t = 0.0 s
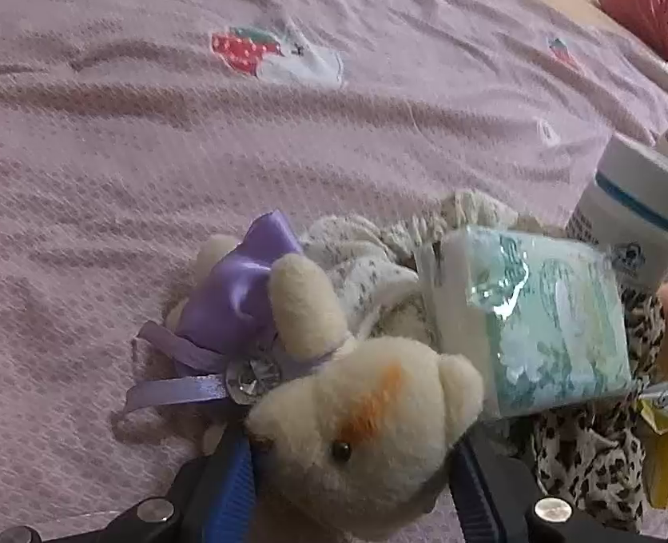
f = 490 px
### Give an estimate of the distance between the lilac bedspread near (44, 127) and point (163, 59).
approximately 92 millimetres

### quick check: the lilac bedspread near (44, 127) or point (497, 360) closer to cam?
point (497, 360)

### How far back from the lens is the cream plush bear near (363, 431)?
approximately 97 millimetres

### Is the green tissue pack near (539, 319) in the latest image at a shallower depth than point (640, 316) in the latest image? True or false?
true

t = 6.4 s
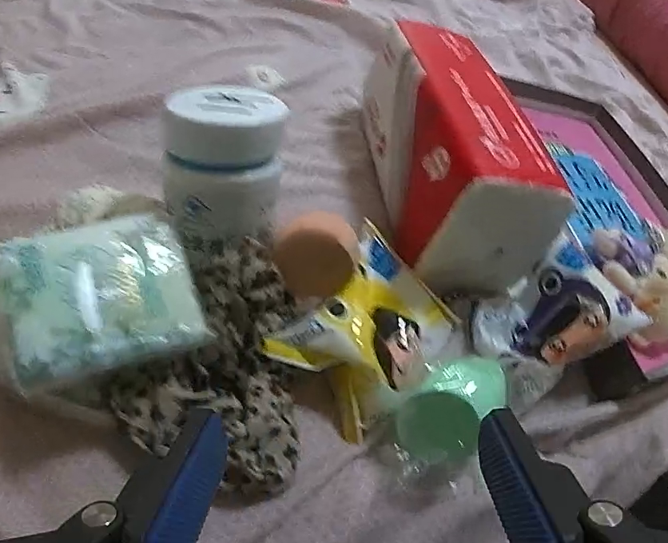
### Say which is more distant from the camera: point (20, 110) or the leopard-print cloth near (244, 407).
point (20, 110)

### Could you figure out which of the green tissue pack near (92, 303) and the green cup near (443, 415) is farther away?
the green cup

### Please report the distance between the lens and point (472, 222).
approximately 237 millimetres

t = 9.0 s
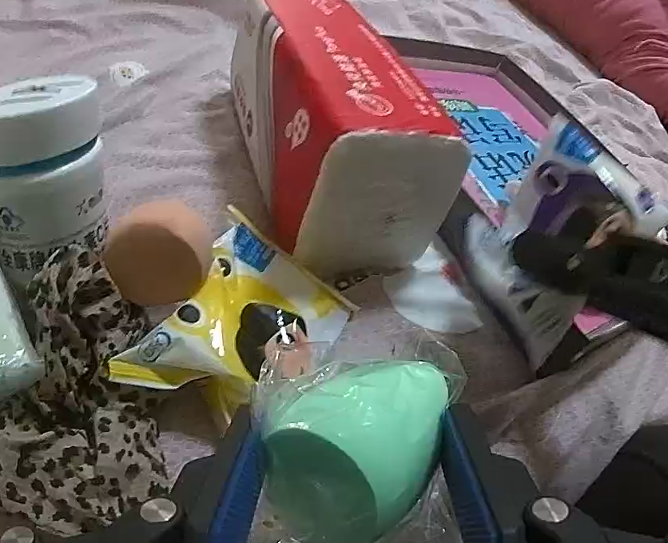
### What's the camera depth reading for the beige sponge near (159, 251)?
approximately 160 millimetres

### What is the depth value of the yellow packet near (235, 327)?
approximately 179 millimetres

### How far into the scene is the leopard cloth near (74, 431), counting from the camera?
approximately 139 millimetres

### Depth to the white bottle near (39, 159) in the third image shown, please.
approximately 129 millimetres

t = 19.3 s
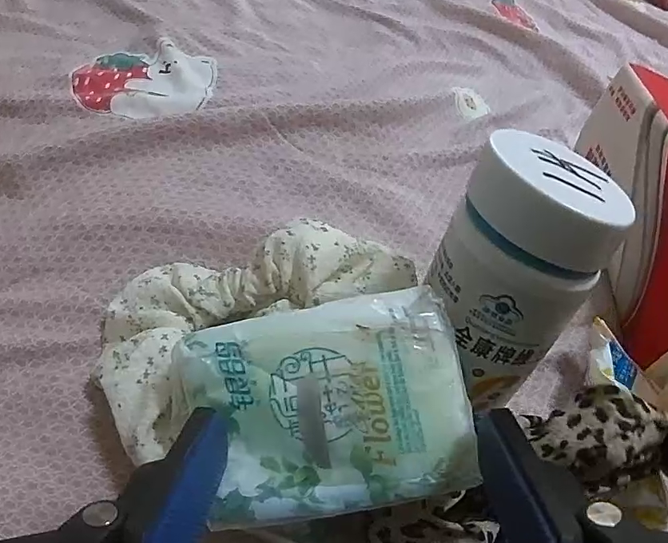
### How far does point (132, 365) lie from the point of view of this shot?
approximately 137 millimetres

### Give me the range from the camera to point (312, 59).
approximately 313 millimetres

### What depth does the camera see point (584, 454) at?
approximately 118 millimetres

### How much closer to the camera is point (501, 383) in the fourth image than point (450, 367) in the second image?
57 millimetres

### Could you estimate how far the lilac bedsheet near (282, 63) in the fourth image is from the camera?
approximately 302 millimetres

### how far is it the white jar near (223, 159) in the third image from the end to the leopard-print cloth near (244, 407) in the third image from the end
approximately 94 millimetres

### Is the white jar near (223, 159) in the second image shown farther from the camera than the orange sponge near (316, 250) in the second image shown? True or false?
false

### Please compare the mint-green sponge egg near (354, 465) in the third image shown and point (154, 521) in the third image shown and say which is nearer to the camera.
point (154, 521) in the third image shown

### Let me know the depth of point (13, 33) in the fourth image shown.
approximately 271 millimetres

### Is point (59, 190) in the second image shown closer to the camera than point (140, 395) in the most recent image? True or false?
false

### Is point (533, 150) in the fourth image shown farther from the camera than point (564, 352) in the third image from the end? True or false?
false

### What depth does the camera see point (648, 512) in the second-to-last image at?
approximately 190 millimetres

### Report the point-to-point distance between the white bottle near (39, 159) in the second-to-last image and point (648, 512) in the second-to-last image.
approximately 301 millimetres

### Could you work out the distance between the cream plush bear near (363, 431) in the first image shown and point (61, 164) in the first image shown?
approximately 162 millimetres

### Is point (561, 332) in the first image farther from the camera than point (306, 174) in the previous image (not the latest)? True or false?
false

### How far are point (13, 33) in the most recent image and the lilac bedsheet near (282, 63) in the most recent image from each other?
approximately 207 millimetres

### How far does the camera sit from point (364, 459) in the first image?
approximately 96 millimetres

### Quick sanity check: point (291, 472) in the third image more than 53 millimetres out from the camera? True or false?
true

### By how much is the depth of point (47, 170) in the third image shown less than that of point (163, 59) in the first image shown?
114 millimetres

